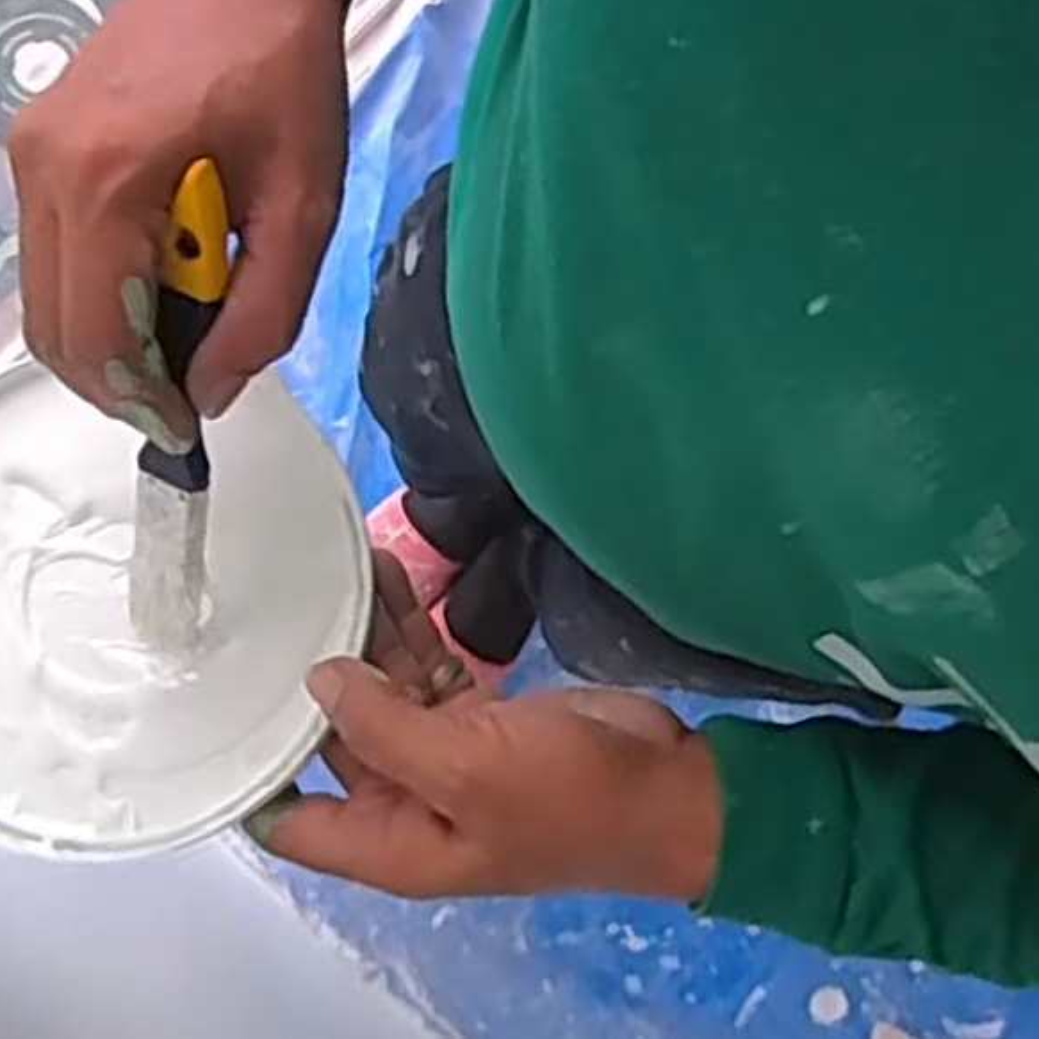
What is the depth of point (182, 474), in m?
0.390
